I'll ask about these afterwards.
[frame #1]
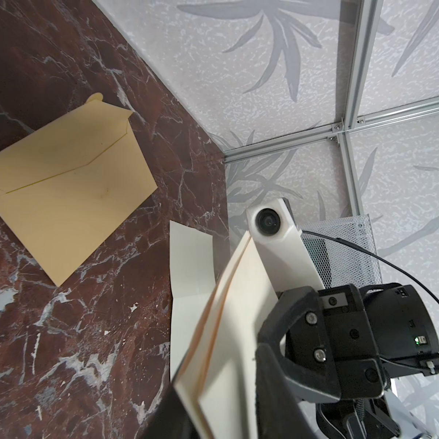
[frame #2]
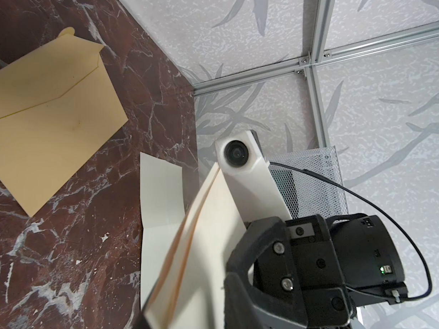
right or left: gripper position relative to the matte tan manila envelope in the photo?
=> right
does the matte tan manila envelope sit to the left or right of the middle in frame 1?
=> left
